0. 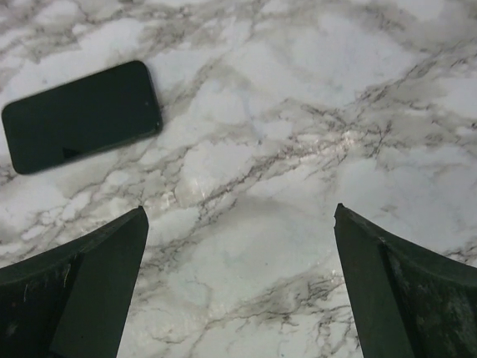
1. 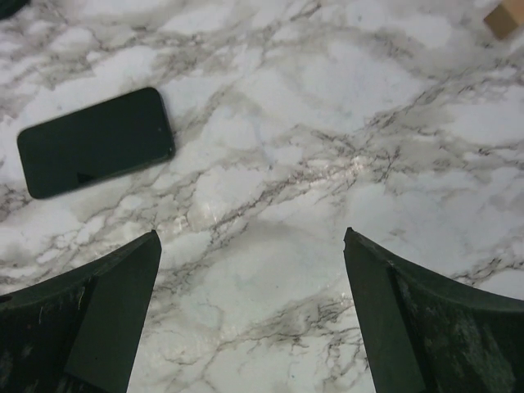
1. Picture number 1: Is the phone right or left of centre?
left
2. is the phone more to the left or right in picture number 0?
left
